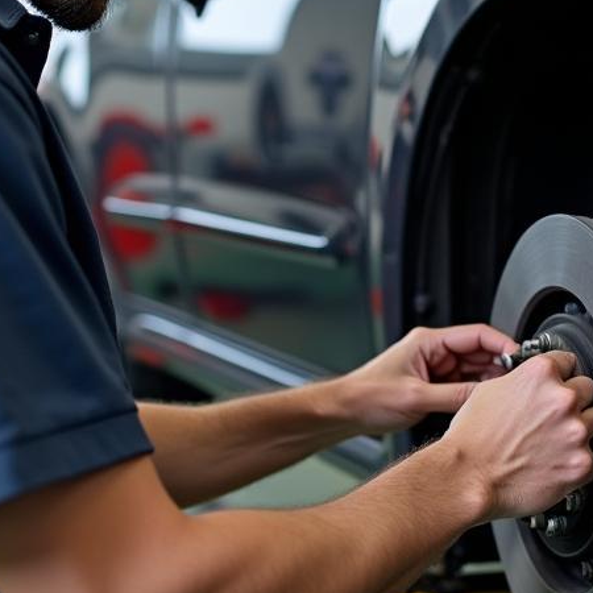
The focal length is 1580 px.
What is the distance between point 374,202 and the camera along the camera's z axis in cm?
157

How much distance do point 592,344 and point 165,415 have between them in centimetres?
38

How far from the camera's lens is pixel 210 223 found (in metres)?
2.18

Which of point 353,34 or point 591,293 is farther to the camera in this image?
point 353,34

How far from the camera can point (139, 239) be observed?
2534mm

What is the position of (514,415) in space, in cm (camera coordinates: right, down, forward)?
(14, 8, 103)

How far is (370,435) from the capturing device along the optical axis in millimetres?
1430

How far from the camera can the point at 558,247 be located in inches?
46.3

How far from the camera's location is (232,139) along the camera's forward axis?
6.72 ft

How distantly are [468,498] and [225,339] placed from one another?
1261 mm

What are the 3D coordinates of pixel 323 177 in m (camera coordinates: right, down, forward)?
(0.03, -0.13, 1.76)

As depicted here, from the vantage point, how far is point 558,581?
1215mm

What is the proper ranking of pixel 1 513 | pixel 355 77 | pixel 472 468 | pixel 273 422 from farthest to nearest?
pixel 355 77 → pixel 273 422 → pixel 472 468 → pixel 1 513

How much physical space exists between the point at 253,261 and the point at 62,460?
4.35 feet

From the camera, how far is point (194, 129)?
2206 mm

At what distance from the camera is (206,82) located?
2139 mm

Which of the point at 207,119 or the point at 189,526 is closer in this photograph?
the point at 189,526

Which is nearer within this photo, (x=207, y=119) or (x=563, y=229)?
(x=563, y=229)

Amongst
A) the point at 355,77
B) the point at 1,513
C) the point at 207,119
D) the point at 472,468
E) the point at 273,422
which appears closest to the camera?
the point at 1,513

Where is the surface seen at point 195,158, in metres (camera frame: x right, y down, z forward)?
(-0.14, -0.19, 2.21)

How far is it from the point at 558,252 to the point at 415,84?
33 centimetres

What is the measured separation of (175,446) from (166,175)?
3.58 feet

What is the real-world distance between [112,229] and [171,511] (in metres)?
1.88
